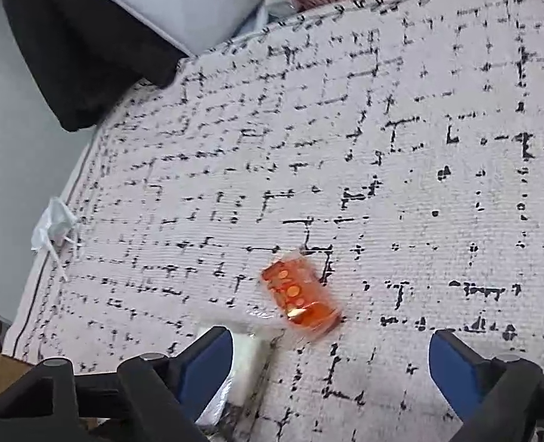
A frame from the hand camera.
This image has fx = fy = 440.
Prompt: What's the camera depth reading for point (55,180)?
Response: The range from the camera to point (55,180) is 1.398 metres.

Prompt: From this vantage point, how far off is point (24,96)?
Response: Point (24,96) lies at roughly 1.285 metres from the camera.

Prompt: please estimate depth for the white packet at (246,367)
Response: The white packet at (246,367) lies at roughly 0.222 metres from the camera.

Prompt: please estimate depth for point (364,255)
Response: Point (364,255) appears at a camera distance of 0.230 metres.

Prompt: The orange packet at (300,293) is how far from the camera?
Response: The distance from the camera to the orange packet at (300,293) is 0.221 metres.

